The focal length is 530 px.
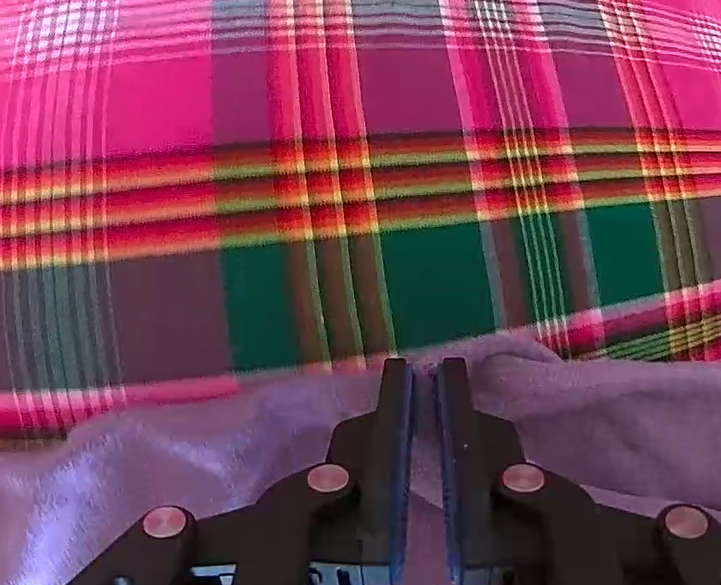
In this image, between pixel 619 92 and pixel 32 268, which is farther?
pixel 619 92

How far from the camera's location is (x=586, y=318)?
192 mm

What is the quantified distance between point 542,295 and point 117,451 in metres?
0.156

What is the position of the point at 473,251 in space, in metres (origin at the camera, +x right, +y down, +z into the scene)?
(0.040, -0.014, 0.184)

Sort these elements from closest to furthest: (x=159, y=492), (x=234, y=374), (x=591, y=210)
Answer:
(x=159, y=492)
(x=234, y=374)
(x=591, y=210)

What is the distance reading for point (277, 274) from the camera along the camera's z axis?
17.0 centimetres

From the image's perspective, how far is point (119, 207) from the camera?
16.0cm

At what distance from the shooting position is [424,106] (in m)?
0.183

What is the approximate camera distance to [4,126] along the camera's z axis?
151 millimetres

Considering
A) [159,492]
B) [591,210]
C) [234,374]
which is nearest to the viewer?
[159,492]

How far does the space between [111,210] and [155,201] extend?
1.6 cm

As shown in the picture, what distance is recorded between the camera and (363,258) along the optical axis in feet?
0.577

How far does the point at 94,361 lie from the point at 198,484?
5.2 cm

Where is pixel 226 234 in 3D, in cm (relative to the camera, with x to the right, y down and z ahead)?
(-4.4, -1.8, 16.7)

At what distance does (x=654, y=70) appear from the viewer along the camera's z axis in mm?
210

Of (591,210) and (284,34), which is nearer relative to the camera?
(284,34)

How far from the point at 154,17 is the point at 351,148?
3.53 inches

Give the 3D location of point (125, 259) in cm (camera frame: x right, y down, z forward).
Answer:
(-7.6, -0.9, 16.0)

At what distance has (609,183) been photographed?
0.651 feet

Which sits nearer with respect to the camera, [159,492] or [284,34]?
[159,492]

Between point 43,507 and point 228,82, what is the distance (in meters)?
0.153

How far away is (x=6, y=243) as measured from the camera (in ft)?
0.493

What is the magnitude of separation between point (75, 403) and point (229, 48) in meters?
0.132
